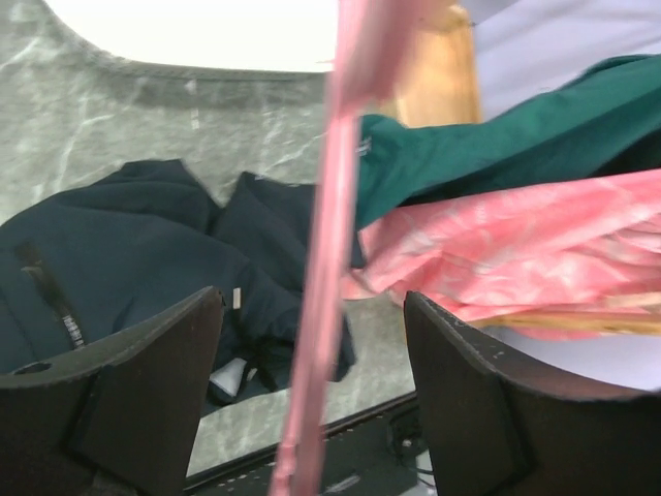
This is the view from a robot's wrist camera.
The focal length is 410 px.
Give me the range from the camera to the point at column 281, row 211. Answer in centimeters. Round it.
~45 cm.
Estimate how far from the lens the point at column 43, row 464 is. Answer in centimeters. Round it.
~6 cm.
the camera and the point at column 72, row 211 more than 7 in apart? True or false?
True.
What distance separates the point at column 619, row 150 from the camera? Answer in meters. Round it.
~0.35 m.
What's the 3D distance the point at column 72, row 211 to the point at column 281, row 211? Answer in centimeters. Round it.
~20 cm.
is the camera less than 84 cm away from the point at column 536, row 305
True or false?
True.
